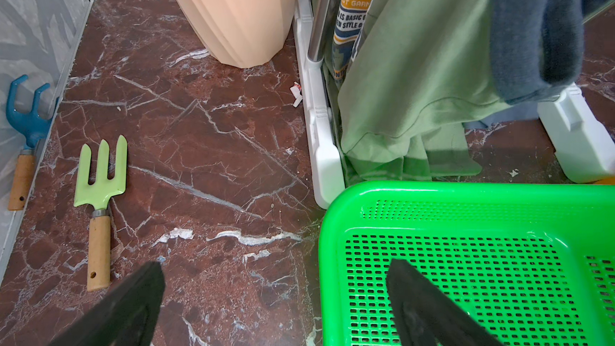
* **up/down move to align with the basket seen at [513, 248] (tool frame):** 6.7 in down
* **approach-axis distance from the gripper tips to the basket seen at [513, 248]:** 6.1 in
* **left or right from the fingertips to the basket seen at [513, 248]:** right
